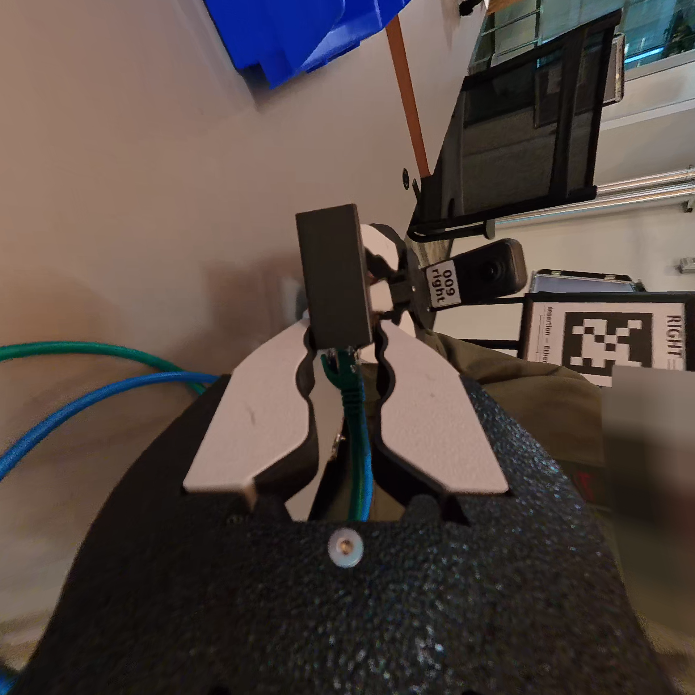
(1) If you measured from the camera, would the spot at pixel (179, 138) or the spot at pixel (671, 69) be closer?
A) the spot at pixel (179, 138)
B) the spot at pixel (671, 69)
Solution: A)
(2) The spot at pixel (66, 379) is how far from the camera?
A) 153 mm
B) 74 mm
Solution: A)
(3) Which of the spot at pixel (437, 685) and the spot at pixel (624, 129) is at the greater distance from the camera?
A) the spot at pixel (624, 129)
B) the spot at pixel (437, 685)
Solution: A)
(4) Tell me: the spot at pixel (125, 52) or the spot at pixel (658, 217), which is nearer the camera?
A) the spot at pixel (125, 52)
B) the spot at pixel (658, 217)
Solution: A)
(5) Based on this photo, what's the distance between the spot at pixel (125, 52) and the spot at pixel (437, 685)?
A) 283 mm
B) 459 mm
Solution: A)
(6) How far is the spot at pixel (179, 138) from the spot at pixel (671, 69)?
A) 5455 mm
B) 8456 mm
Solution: A)
